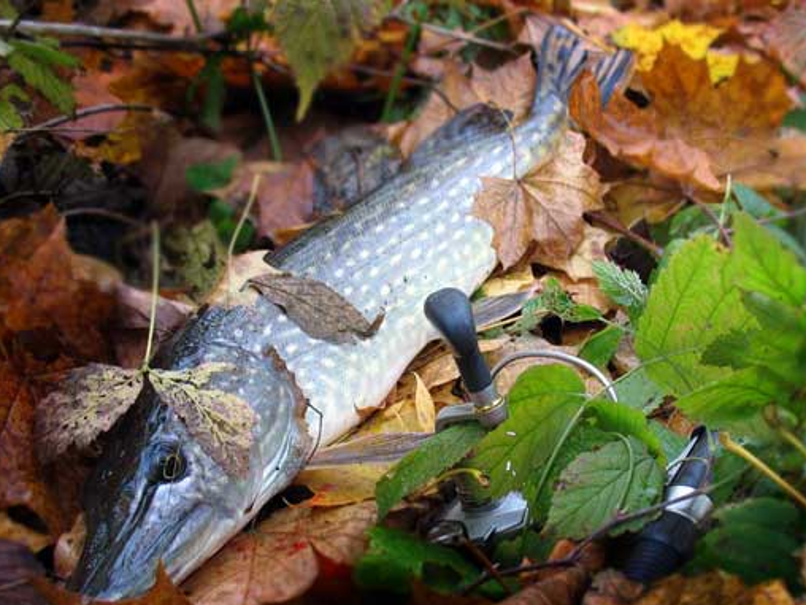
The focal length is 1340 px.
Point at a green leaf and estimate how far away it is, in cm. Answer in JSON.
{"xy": [689, 316], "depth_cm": 46.9}
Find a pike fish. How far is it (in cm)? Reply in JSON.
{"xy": [337, 380], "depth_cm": 58.8}
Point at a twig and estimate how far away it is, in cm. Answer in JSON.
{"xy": [86, 115], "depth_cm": 69.3}
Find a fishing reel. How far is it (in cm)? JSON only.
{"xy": [511, 507], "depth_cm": 49.1}
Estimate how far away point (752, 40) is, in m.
0.80
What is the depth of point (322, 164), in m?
0.77
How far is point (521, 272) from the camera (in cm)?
65.9
